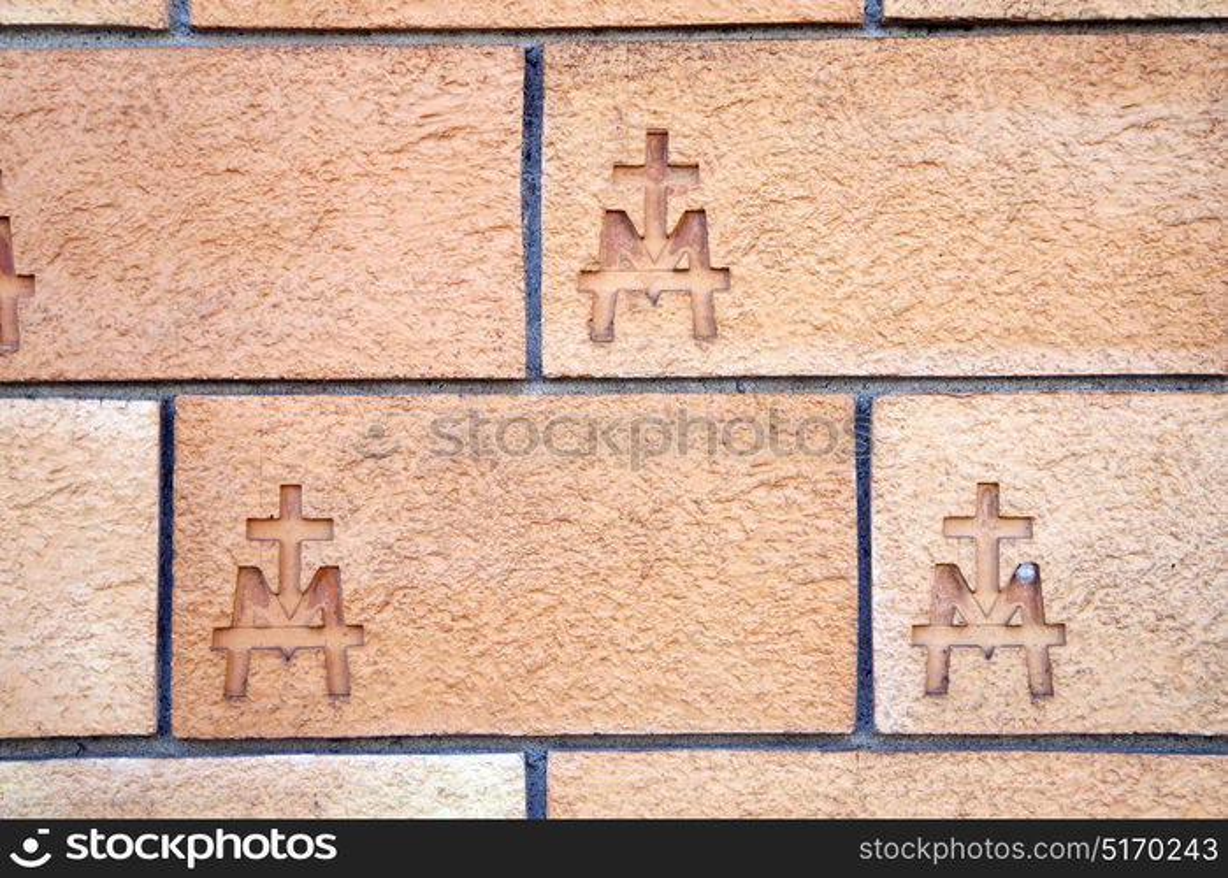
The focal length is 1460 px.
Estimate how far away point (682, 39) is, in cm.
64.9
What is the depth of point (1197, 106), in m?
0.641
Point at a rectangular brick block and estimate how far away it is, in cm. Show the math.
Location: (517, 564)
Edge pixels: (180, 569), (854, 564)
Span in the image = sqrt((854 - 180)^2 + (569 - 564)^2) = 674 px
Actual span ≈ 29.8 cm
Distance from the camera = focal length * actual span / span in the image = 1460 * 29.8 / 674 = 64.6 cm
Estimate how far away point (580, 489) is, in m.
0.648
